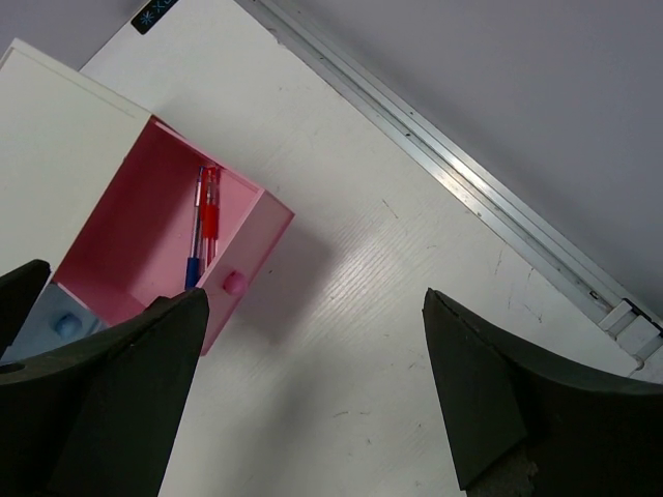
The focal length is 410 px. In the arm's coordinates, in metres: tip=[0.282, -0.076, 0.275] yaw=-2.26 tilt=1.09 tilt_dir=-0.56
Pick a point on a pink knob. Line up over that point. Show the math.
Pink knob: at (235, 284)
Where the gripper would land: (389, 321)
Gap right in the picture ≈ -0.106 m
Gap up in the picture ≈ 0.025 m
Picture right, in the arm's axes = (cos(yaw), sin(yaw)) = (cos(-2.26), sin(-2.26)) = (-0.636, -0.772)
Picture up, in the arm's axes = (-sin(yaw), cos(yaw)) = (0.772, -0.636)
Move = gap right × picture right + gap up × picture up = -0.106 × (-0.636, -0.772) + 0.025 × (0.772, -0.636) = (0.087, 0.066) m
Target = tip + move = (0.282, -0.076) + (0.087, 0.066) = (0.369, -0.010) m
Distance to move = √(0.087² + 0.066²) = 0.109 m
Already lined up (within 0.02 m)? 0.109 ≥ 0.02, so no
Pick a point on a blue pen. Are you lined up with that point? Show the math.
Blue pen: at (194, 259)
Where the gripper would land: (389, 321)
Gap right in the picture ≈ -0.161 m
Gap up in the picture ≈ 0.052 m
Picture right, in the arm's axes = (cos(yaw), sin(yaw)) = (cos(-2.26), sin(-2.26)) = (-0.636, -0.772)
Picture up, in the arm's axes = (-sin(yaw), cos(yaw)) = (0.772, -0.636)
Move = gap right × picture right + gap up × picture up = -0.161 × (-0.636, -0.772) + 0.052 × (0.772, -0.636) = (0.143, 0.091) m
Target = tip + move = (0.282, -0.076) + (0.143, 0.091) = (0.425, 0.015) m
Distance to move = √(0.143² + 0.091²) = 0.169 m
Lined up (within 0.02 m)? 0.169 ≥ 0.02, so no
